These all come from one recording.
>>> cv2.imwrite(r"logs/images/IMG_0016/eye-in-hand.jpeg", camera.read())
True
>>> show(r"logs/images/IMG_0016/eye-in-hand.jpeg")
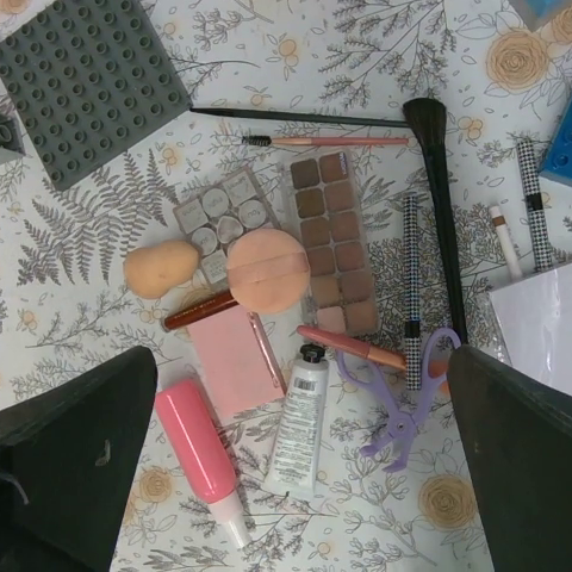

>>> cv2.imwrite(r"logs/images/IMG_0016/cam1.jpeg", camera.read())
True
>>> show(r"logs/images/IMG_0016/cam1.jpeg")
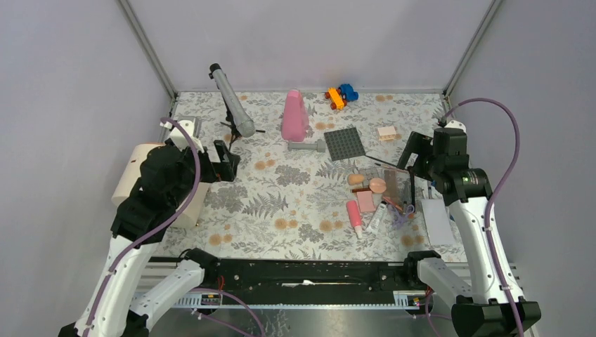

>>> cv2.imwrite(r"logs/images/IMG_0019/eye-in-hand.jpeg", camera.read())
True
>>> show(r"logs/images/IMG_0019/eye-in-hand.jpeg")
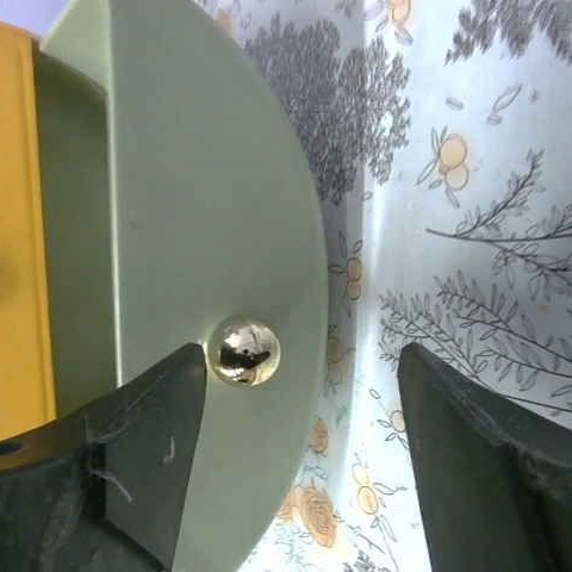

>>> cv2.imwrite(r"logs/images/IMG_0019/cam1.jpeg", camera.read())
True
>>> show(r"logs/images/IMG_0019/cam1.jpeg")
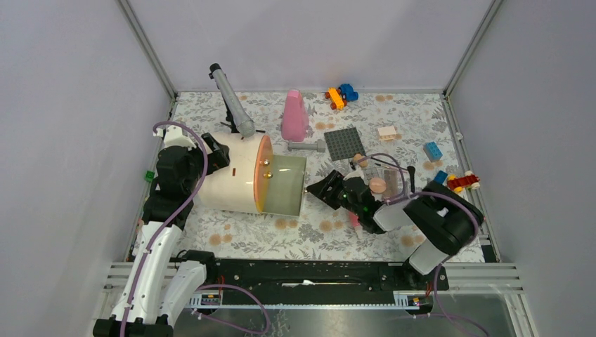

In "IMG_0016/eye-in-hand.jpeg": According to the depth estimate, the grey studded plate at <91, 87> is 15.4 inches from the camera.
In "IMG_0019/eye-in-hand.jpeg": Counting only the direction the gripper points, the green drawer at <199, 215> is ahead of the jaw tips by 1.2 inches.
